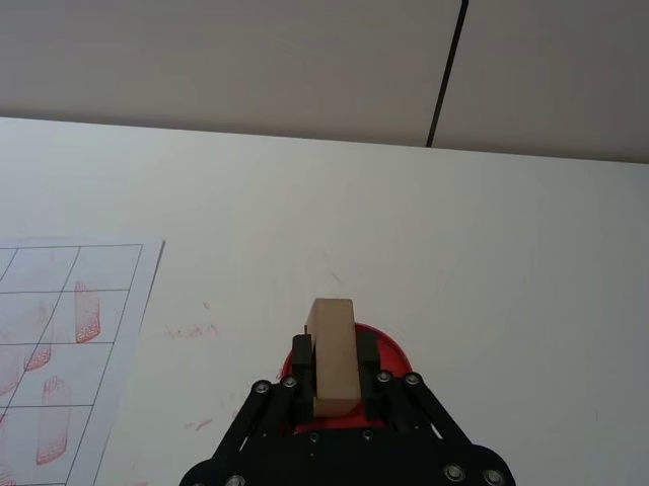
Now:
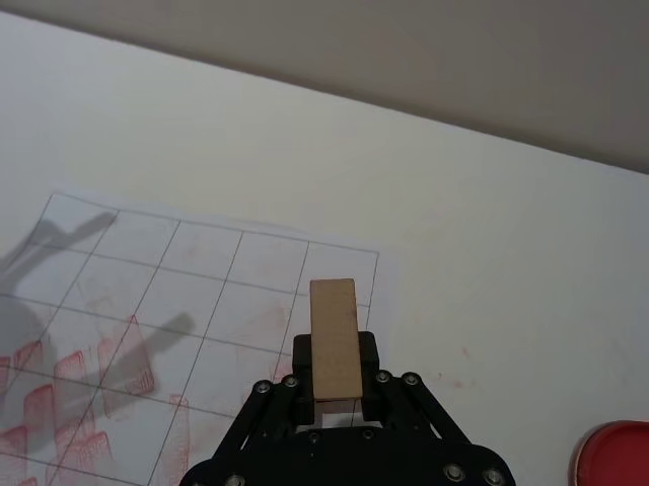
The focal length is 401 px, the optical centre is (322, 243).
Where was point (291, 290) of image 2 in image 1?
[57, 289]
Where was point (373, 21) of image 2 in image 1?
[126, 59]
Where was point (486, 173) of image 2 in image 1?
[244, 167]
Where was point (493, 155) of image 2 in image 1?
[252, 153]
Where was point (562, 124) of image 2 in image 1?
[302, 119]
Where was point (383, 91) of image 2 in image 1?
[161, 117]
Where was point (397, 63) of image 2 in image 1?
[159, 91]
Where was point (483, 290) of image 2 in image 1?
[232, 257]
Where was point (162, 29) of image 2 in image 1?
out of view
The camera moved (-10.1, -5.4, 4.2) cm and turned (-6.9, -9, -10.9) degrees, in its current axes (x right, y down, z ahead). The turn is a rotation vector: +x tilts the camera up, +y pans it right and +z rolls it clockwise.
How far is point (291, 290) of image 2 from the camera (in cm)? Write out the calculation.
Match in image 1: (57, 289)
Lens distortion: small
Corrected for the turn = (57, 289) rotated by (6.9, 9, 10.9) degrees = (140, 198)
Disparity in x = 140 − 291 = -151 px
Pixels from centre = 140 − 322 = -182 px
Depth = (focal length × move right − pixels from centre × move ahead) / disparity = (401 × (-10.1) − (-182) × 4.2) / (-151) = (-4050.1 − (-764.4)) / (-151) = -3285.7 / (-151) = 21.8 cm
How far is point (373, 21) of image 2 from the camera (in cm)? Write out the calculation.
Match in image 1: (126, 59)
Lens distortion: small
Corrected for the turn = (126, 59) rotated by (6.9, 9, 10.9) degrees = (231, -20)
Disparity in x = 231 − 373 = -142 px
Pixels from centre = 231 − 322 = -91 px
Depth = (focal length × move right − pixels from centre × move ahead) / disparity = (401 × (-10.1) − (-91) × 4.2) / (-142) = (-4050.1 − (-382.2)) / (-142) = -3667.9 / (-142) = 25.8 cm
